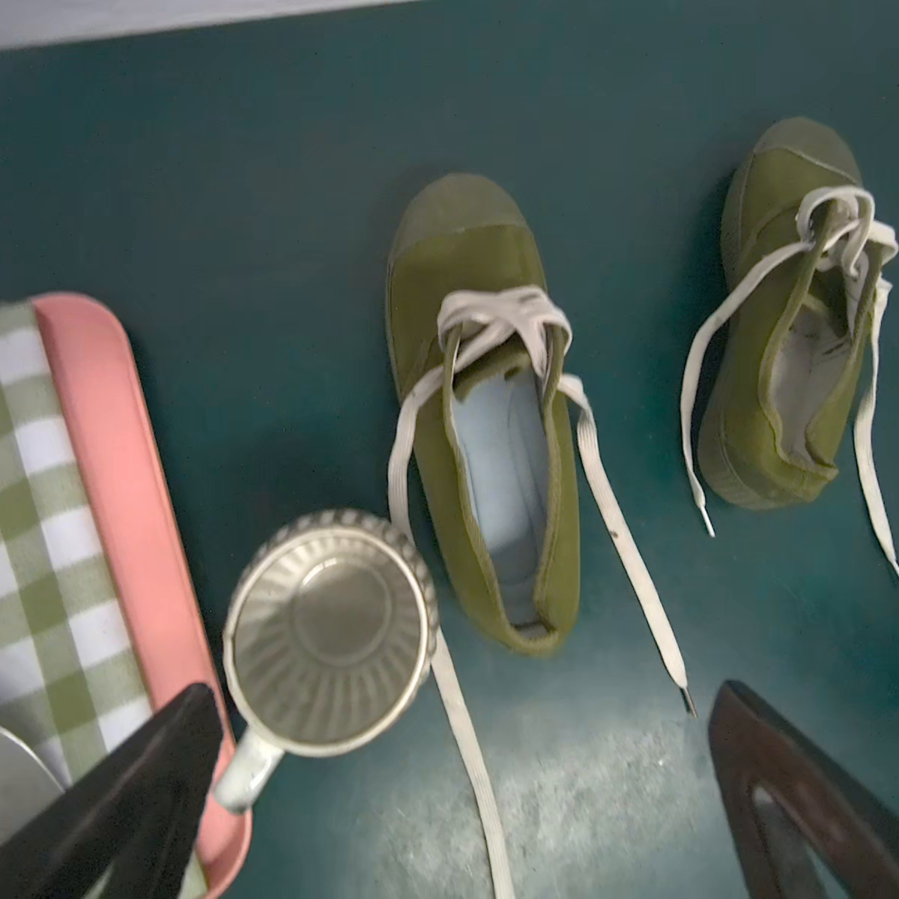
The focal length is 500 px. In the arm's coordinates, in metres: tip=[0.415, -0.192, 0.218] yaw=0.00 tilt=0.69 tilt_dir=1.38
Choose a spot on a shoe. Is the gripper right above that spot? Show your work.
Shoe: pixel (810, 251)
Spot straight below the gripper: (415, 624)
Error right in the image ~ 0.212 m
Error up in the image ~ 0.179 m
Image right, in the arm's axes = (cos(yaw), sin(yaw)) = (cos(0.00), sin(0.00)) = (1.000, 0.000)
Image up, in the arm's axes = (-sin(yaw), cos(yaw)) = (0.000, 1.000)
Move = error right * image right + error up * image up = 0.212 * (1.000, 0.000) + 0.179 * (0.000, 1.000) = (0.212, 0.179) m
Goal = tip + move = (0.415, -0.192) + (0.212, 0.179) = (0.627, -0.013) m
Length of the move = sqrt(0.212**2 + 0.179**2) = 0.277 m
Lined up (within 0.02 m)? 0.277 >= 0.02, so no
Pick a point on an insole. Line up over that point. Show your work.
Insole: pixel (495, 419)
Spot straight below the gripper: (415, 624)
Error right in the image ~ 0.049 m
Error up in the image ~ 0.101 m
Image right, in the arm's axes = (cos(yaw), sin(yaw)) = (cos(0.00), sin(0.00)) = (1.000, 0.000)
Image up, in the arm's axes = (-sin(yaw), cos(yaw)) = (0.000, 1.000)
Move = error right * image right + error up * image up = 0.049 * (1.000, 0.000) + 0.101 * (0.000, 1.000) = (0.049, 0.101) m
Goal = tip + move = (0.415, -0.192) + (0.049, 0.101) = (0.464, -0.091) m
Length of the move = sqrt(0.049**2 + 0.101**2) = 0.112 m
Lined up to begin with (within 0.02 m)? 0.112 >= 0.02, so no
